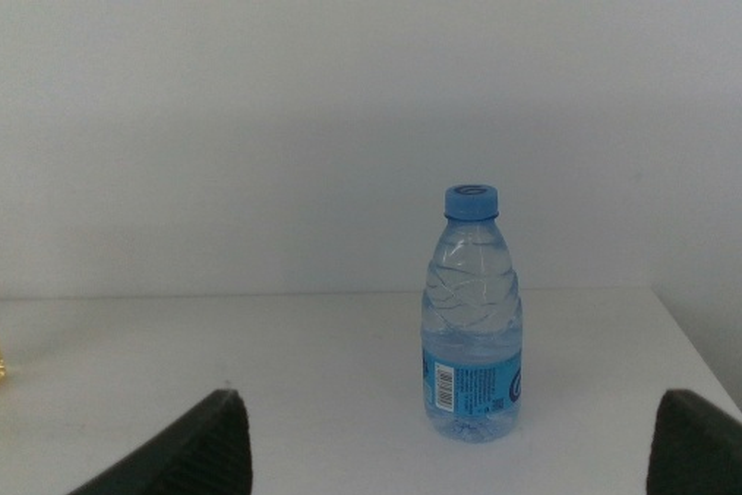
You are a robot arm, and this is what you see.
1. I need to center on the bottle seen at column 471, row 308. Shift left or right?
Right.
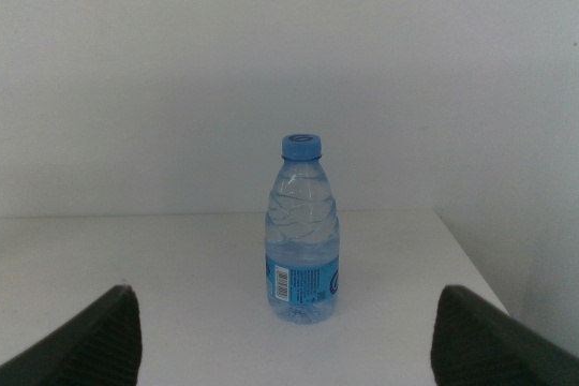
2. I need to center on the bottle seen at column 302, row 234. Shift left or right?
Right.
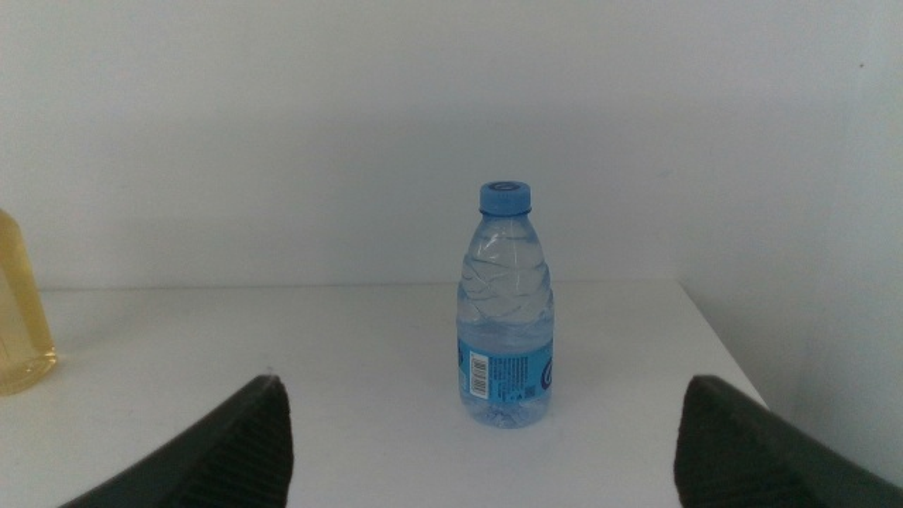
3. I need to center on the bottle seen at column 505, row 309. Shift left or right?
Right.
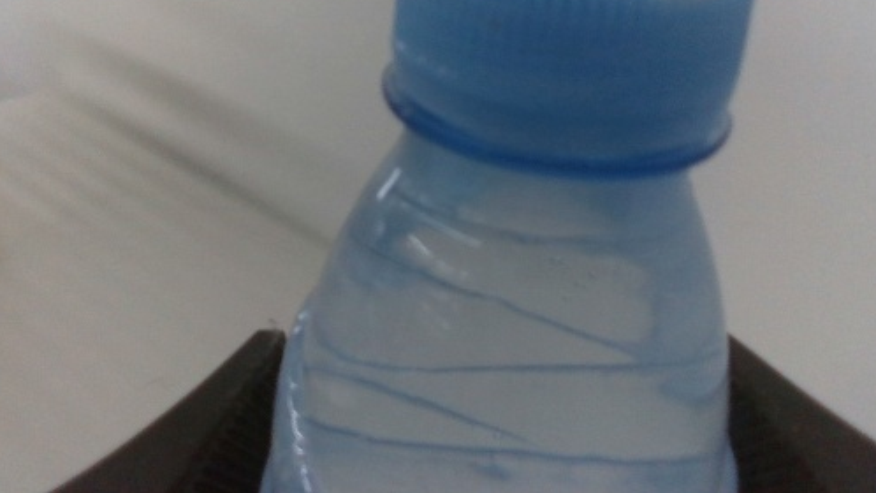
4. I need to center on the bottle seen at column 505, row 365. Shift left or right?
Right.
